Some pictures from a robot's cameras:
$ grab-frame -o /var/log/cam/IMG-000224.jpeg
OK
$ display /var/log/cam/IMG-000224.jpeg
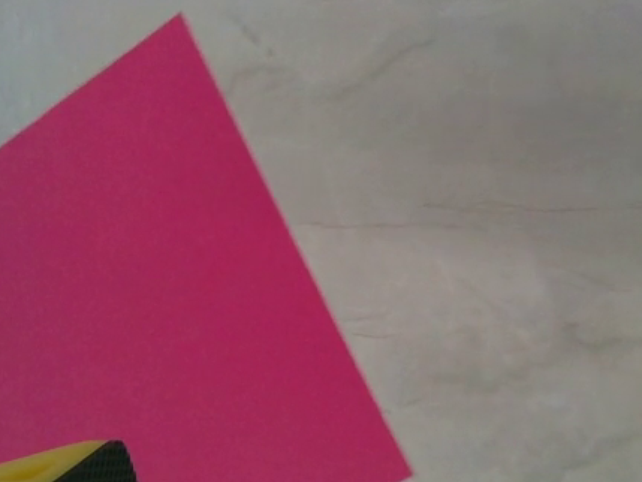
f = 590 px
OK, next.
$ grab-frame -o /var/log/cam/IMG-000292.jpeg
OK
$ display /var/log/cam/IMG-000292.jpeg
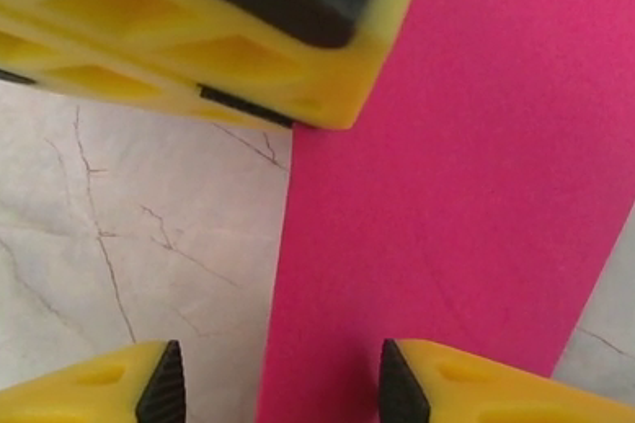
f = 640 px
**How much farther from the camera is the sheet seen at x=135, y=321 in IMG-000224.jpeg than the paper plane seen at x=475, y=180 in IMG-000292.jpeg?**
8.6 cm

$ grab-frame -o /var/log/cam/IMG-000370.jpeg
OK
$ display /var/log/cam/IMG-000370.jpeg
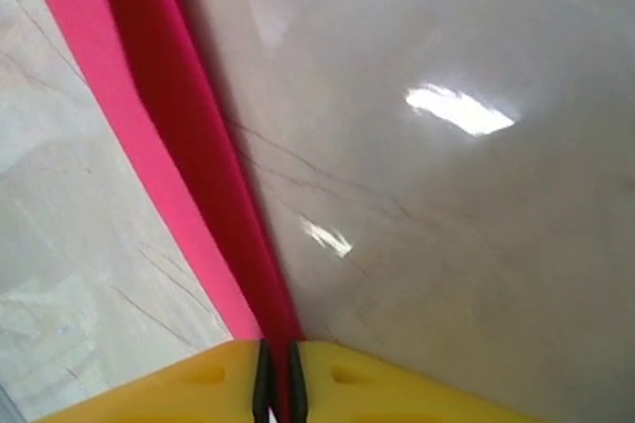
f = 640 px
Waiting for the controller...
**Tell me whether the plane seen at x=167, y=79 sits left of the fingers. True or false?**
True

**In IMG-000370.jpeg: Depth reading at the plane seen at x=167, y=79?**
8.8 cm

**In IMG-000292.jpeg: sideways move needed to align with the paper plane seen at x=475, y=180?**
4.0 cm to the right

